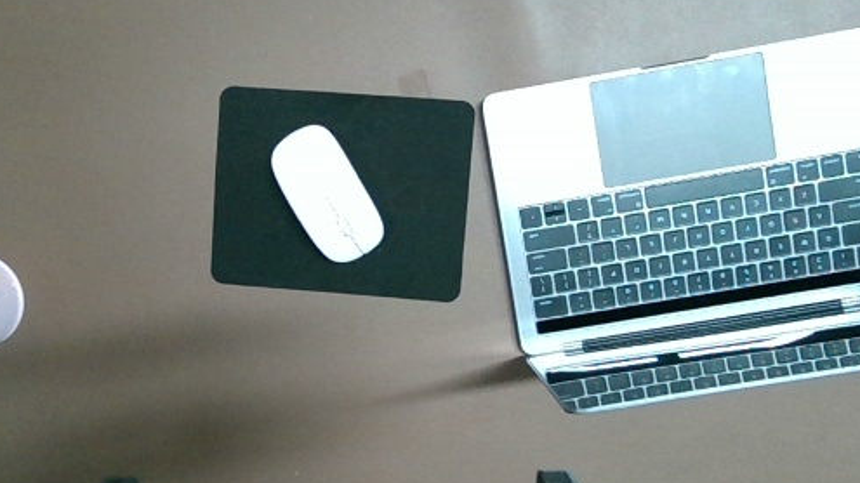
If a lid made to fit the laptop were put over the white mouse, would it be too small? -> No
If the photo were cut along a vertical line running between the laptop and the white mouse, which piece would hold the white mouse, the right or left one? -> Left
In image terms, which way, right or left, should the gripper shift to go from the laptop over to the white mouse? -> Left
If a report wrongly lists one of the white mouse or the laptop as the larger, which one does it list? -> The white mouse
